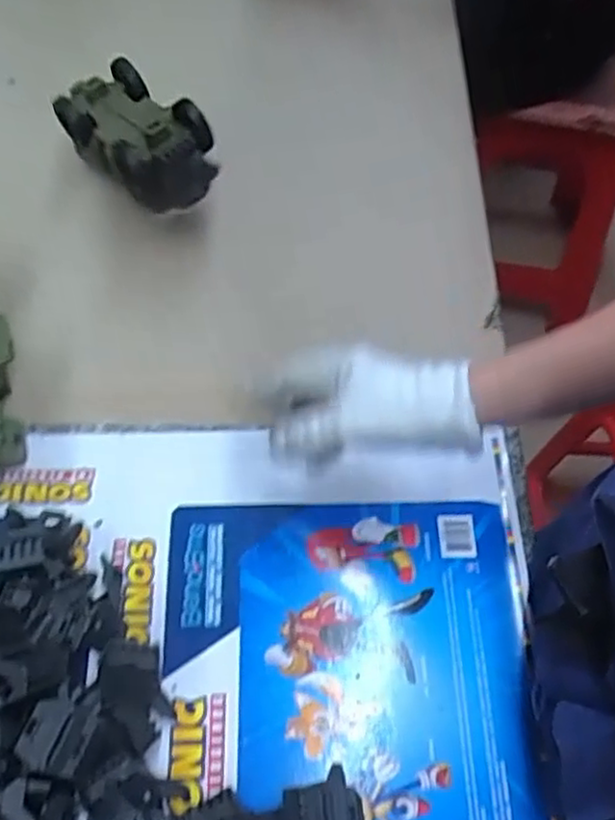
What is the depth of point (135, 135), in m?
0.609
